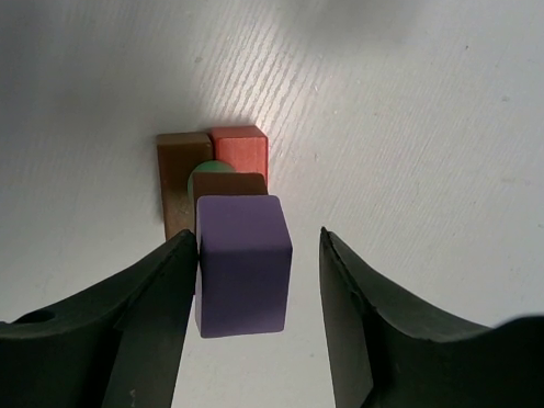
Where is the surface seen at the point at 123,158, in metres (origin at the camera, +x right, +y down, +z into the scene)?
(-0.088, -0.027, 0.254)

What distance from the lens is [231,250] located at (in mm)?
139

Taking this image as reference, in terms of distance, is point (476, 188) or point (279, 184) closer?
point (279, 184)

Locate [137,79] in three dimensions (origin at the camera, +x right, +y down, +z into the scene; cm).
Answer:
(-7.6, -7.0, 24.0)

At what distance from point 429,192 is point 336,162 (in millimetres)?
80

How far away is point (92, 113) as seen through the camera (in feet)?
0.79

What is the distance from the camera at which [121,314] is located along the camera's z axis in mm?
80

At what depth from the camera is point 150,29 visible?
0.23m

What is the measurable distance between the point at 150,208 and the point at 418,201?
0.622 feet

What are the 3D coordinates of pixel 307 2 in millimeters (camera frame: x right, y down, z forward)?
(21, -118, 246)

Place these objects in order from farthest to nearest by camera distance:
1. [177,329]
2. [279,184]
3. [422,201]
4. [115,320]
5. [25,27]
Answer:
1. [422,201]
2. [279,184]
3. [25,27]
4. [177,329]
5. [115,320]

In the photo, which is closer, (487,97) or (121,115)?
(121,115)

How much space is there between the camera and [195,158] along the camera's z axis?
0.24 m

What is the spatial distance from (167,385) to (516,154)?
0.31m

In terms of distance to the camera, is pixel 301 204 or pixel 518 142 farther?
pixel 518 142

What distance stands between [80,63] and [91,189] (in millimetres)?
72

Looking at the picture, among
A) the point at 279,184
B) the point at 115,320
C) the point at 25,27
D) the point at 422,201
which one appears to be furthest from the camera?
the point at 422,201

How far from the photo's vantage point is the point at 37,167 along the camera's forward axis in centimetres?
24.4

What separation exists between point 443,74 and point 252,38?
132mm

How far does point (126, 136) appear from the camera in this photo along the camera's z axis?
0.820ft

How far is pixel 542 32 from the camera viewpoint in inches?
11.37

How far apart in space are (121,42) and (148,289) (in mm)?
182

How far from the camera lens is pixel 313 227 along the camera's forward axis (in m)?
0.30
